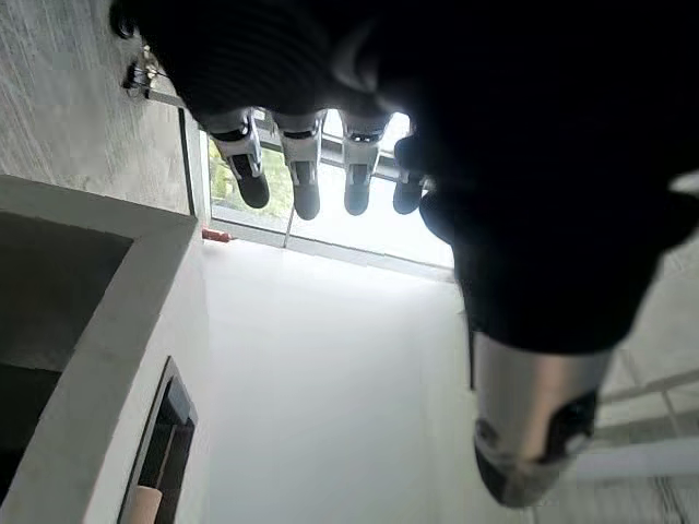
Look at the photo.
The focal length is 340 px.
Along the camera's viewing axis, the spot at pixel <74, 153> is 122.1 cm out.
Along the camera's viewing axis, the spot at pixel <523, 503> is 10.4 cm out.
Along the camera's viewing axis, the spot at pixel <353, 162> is 15.3 cm out.
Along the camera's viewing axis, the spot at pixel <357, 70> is 9.0 cm out.
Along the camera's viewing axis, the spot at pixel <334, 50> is 8.7 cm out.
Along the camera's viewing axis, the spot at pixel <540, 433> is 8.5 cm out.
